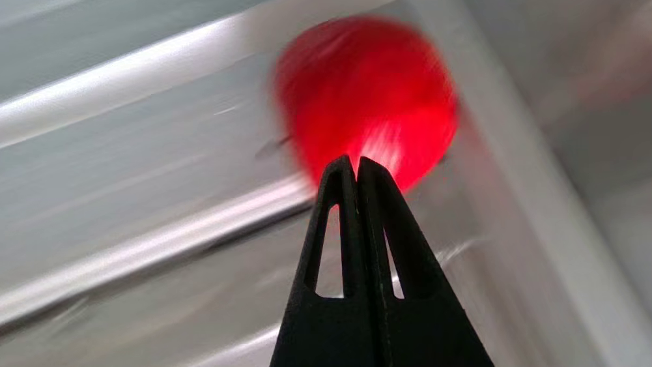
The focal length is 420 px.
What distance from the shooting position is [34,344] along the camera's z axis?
25.6 cm

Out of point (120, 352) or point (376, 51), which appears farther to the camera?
point (120, 352)

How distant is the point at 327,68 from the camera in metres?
0.164

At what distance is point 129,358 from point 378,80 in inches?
8.95

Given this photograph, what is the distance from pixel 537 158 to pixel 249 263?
17.6cm

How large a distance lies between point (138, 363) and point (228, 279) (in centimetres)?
7.5

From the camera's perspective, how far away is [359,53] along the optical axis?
162 millimetres

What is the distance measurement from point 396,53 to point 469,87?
0.143ft

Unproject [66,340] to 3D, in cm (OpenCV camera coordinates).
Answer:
(-16.2, 9.8, 25.7)

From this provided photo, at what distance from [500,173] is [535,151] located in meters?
0.019

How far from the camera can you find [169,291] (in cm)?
26.5

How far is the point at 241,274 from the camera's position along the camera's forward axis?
0.267 meters

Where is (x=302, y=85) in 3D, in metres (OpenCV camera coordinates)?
(-0.010, -0.039, 0.167)

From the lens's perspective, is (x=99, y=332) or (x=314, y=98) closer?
(x=314, y=98)

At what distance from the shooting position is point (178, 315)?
0.262 metres

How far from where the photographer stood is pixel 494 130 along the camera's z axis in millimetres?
186

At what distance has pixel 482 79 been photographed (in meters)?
0.188

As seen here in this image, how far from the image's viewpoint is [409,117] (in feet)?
0.528

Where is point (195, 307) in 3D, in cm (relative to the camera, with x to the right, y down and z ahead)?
(-8.2, 7.8, 26.3)

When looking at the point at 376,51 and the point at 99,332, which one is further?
the point at 99,332

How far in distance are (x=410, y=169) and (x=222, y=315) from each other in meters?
0.163
